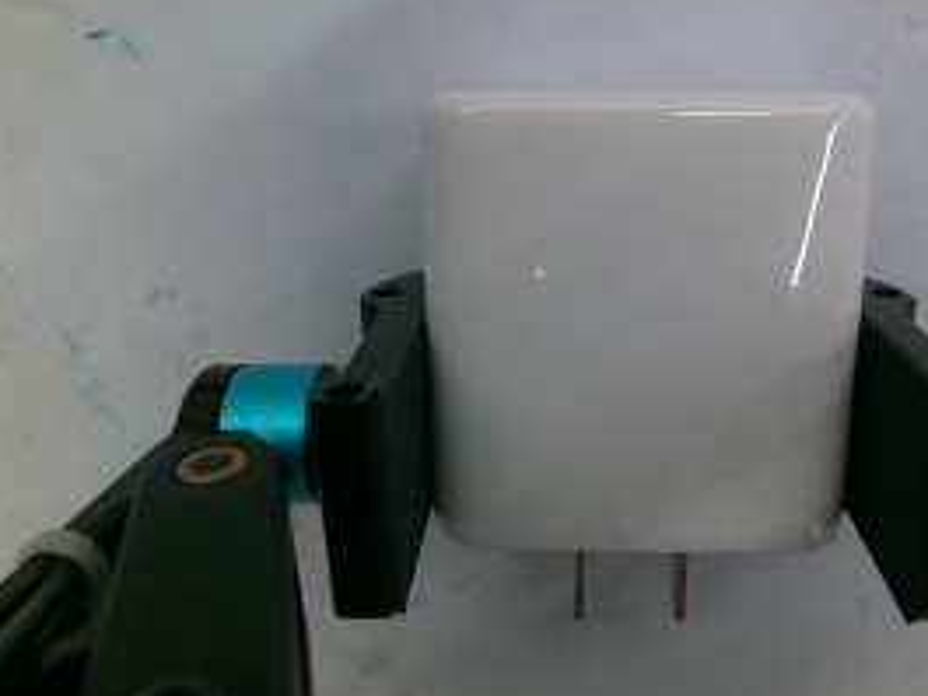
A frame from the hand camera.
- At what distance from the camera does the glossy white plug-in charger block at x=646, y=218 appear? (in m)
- 0.068 m or so.
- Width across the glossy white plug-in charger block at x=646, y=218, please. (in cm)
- Around 4.0 cm, I'd say.
